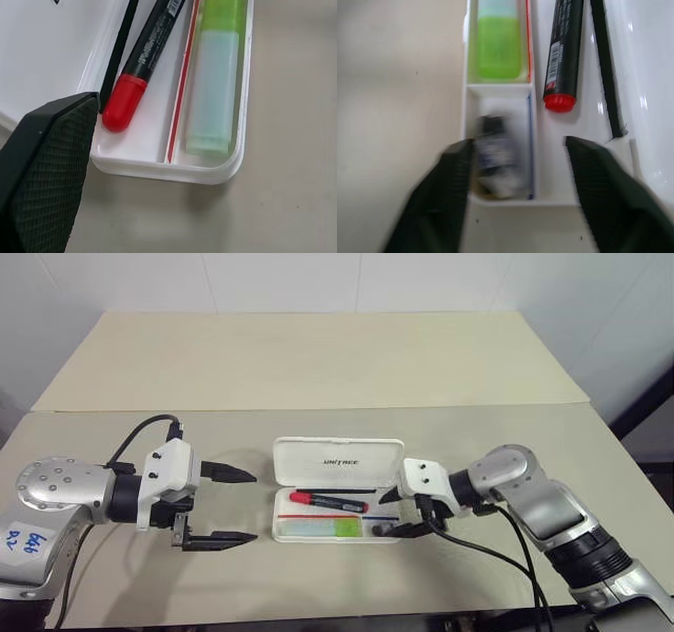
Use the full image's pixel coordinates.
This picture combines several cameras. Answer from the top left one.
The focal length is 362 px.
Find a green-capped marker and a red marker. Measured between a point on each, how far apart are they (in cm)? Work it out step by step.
Green-capped marker: pixel (212, 71), depth: about 21.9 cm
Red marker: pixel (146, 51), depth: about 22.3 cm
Offset in the image plane: about 4.3 cm
Depth offset = 22.3 - 21.9 = 0.4 cm
Distance = sqrt(offset in the image plane^2 + depth offset^2) = sqrt(4.3^2 + 0.4^2) = 4.3 cm
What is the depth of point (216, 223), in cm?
17.9
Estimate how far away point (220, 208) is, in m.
0.18
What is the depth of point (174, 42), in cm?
24.1
